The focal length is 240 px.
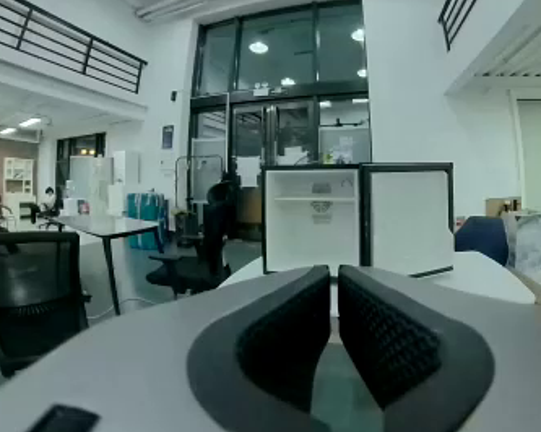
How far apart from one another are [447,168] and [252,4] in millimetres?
4804

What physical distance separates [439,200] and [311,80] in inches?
144.84

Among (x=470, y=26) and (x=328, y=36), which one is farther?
(x=328, y=36)

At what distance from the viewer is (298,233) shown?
4.027 feet

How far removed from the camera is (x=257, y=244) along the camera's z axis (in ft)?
14.81

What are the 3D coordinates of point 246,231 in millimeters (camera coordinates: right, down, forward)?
(-450, 288, 4751)

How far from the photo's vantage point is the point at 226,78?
4350mm

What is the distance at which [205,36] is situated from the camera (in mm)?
4410

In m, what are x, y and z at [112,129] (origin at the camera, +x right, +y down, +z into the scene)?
(-3.757, -1.776, 5.261)

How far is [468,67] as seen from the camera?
1.84 meters

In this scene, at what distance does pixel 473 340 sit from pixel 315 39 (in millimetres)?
4722

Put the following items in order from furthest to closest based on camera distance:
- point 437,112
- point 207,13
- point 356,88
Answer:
point 207,13 → point 356,88 → point 437,112

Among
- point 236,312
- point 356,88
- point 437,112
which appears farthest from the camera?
point 356,88

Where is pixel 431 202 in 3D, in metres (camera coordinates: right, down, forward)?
(0.613, -0.025, 0.830)

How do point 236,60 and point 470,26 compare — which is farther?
point 236,60

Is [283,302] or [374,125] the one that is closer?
[283,302]

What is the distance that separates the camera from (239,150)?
4520 millimetres

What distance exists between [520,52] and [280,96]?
372.9 centimetres

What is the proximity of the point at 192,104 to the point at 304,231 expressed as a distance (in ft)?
14.56

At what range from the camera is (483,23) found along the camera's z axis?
1.30 m

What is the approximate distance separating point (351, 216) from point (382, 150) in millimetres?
2654

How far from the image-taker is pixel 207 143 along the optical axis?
4646mm

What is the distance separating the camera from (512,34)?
106.3 centimetres
